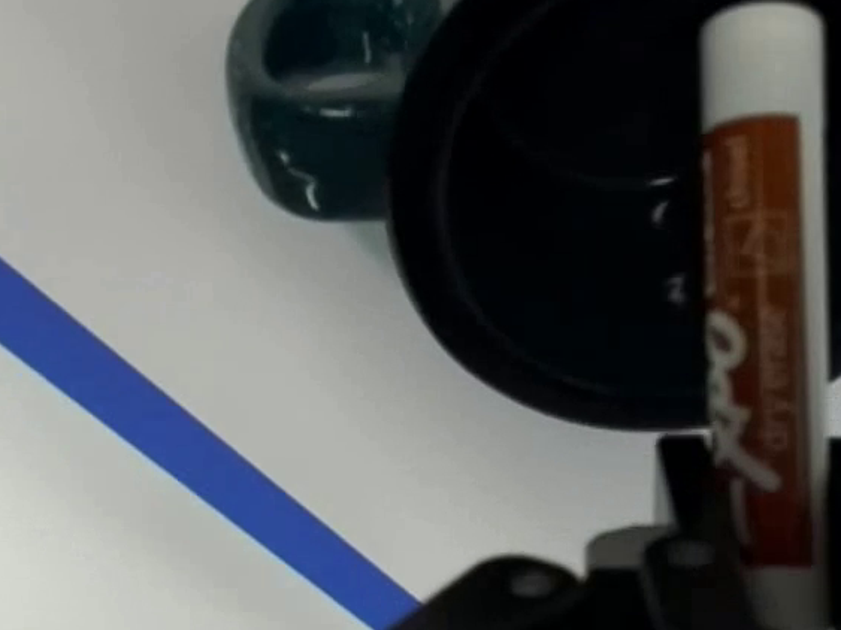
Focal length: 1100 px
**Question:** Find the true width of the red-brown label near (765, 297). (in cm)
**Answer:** 1.4 cm.

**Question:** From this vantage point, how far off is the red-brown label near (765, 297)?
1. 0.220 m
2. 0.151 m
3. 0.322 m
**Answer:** 2

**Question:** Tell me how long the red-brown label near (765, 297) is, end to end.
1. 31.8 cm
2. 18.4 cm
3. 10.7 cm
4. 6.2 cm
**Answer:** 4

